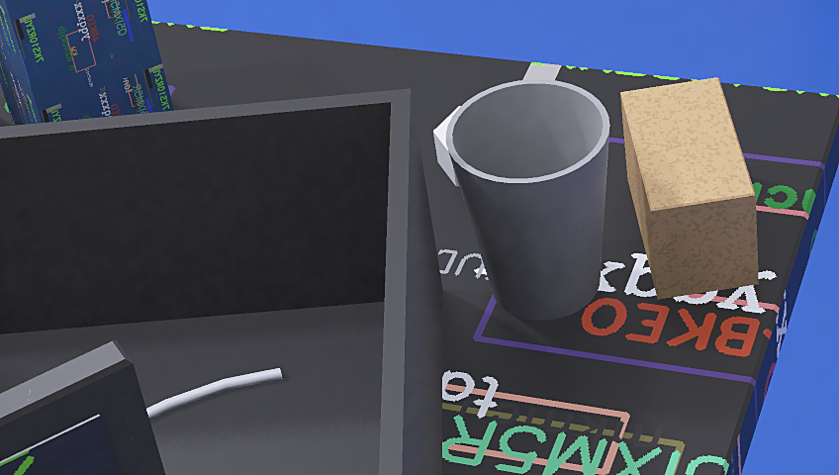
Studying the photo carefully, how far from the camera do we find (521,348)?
1028mm

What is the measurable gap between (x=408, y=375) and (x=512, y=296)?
0.17 metres

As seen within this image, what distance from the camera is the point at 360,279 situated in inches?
41.32

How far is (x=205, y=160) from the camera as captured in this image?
100.3cm

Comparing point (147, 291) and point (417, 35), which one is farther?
point (417, 35)

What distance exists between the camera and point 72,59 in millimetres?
1092

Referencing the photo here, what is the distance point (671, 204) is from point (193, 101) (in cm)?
30.9

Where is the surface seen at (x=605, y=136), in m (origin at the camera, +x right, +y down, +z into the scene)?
(0.081, -0.044, 0.988)

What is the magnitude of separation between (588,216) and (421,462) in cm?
16.5

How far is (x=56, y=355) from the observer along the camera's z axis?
1.06 m

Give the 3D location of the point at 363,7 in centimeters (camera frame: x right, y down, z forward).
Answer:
(-6.7, -27.5, 269.3)

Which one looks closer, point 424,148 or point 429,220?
point 429,220

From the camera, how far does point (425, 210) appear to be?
1010 millimetres

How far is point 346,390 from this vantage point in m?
1.02

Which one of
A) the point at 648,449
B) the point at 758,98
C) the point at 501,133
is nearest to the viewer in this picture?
the point at 648,449

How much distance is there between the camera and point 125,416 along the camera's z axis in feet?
1.40

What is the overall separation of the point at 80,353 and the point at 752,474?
1117mm
